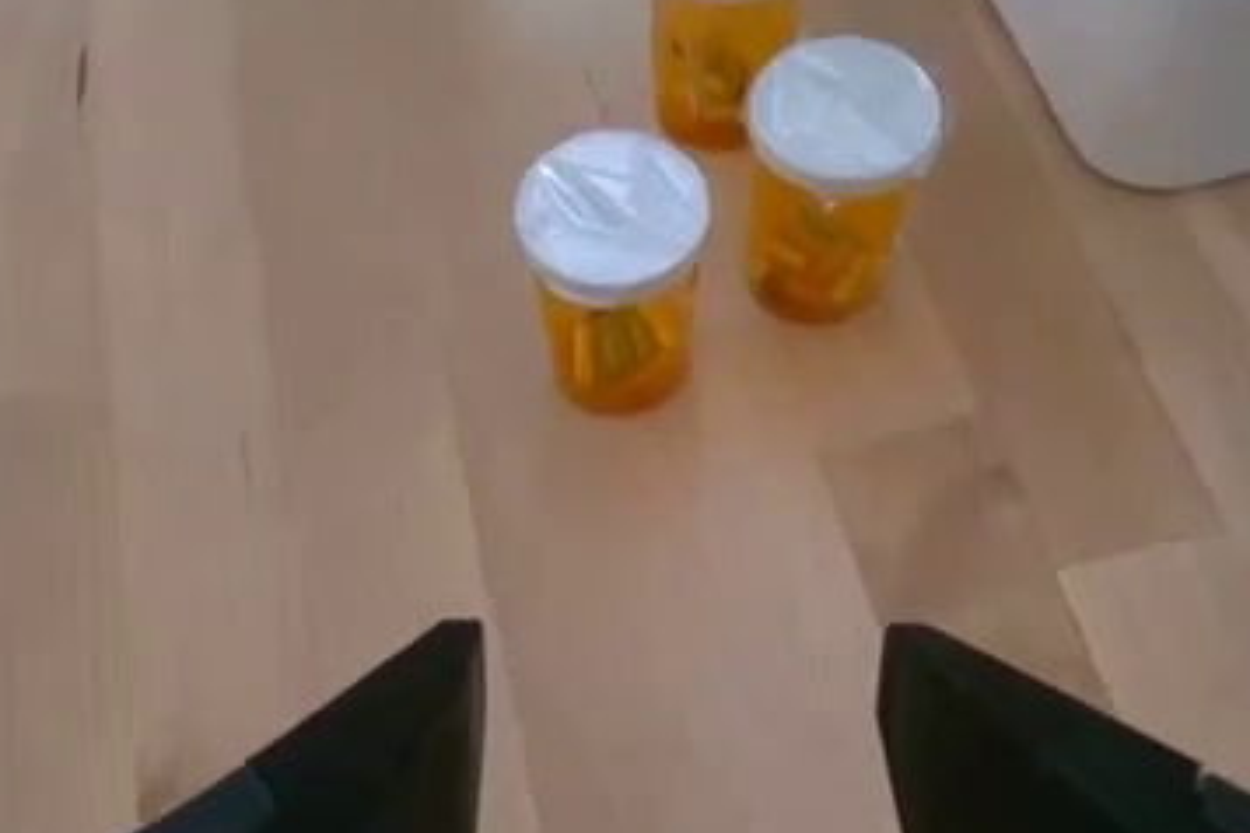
Does the white cap located at 849,120 surpass 4.3 in in width? no
Does the small bottle located at 607,215 surpass 3.4 in in width? no
What's the end-to-end length of the small bottle located at 607,215? Answer in inches. Round it. Just the number. 3
